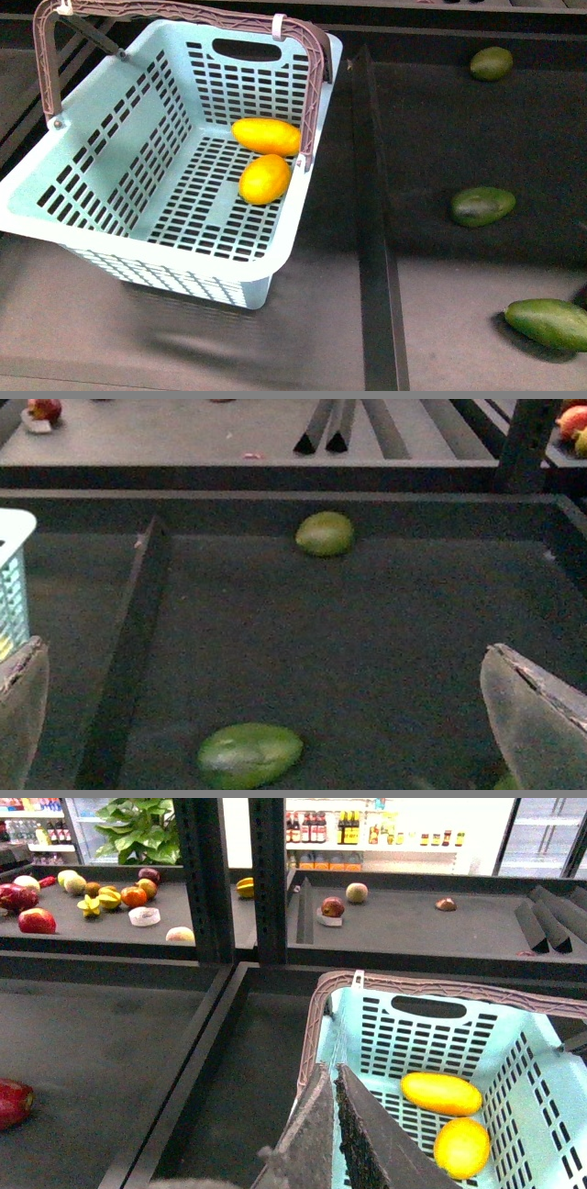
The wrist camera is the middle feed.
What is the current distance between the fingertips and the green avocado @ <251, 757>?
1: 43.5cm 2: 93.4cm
1
